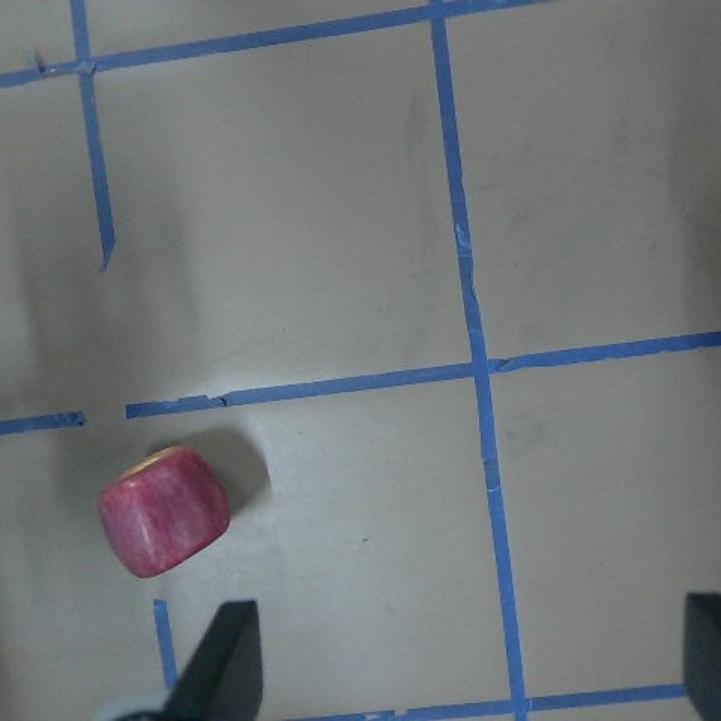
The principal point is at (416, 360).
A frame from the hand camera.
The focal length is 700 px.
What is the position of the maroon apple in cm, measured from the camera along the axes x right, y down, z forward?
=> (-15.6, 9.3, 43.4)
